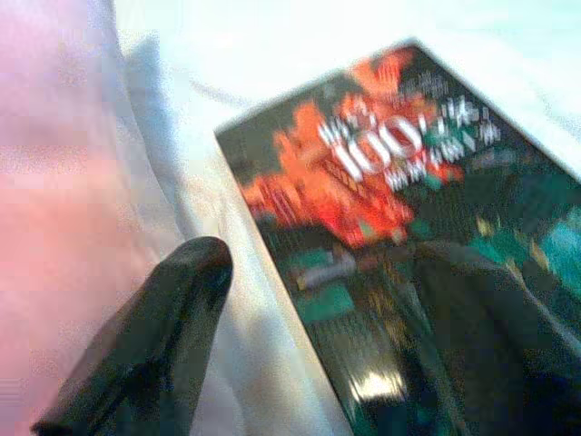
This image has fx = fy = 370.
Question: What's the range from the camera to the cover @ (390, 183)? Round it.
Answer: 17 cm.

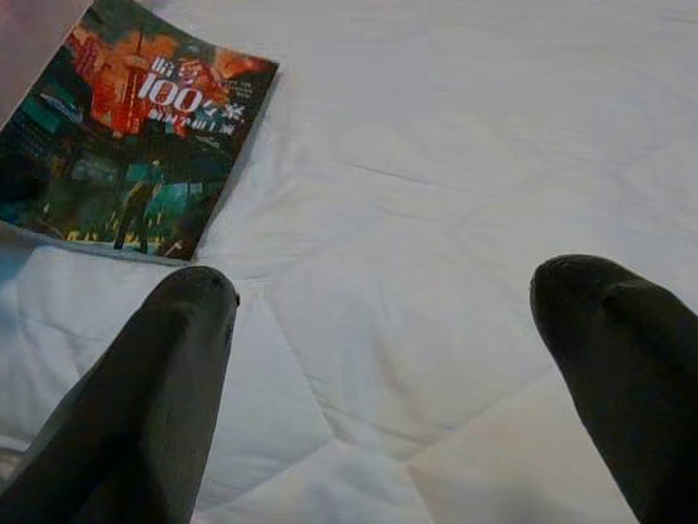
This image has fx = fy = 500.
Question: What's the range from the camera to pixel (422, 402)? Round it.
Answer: 21 cm.

